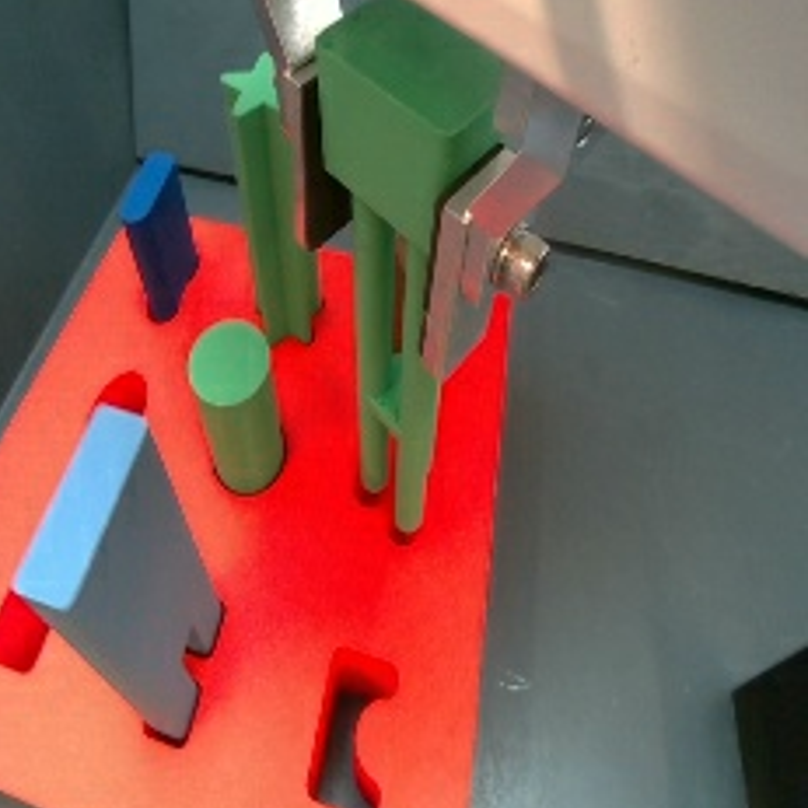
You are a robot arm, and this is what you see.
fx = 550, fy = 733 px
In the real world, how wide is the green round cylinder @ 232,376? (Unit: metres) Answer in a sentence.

The width of the green round cylinder @ 232,376 is 0.03 metres.

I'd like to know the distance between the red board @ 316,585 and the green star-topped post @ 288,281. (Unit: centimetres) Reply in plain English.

Straight-line distance, the red board @ 316,585 to the green star-topped post @ 288,281: 11 centimetres.

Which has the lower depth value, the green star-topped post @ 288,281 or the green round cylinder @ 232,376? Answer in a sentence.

Of the green round cylinder @ 232,376 and the green star-topped post @ 288,281, the one nearer the lens is the green round cylinder.

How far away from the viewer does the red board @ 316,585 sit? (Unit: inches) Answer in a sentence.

The red board @ 316,585 lies at roughly 9 inches from the camera.

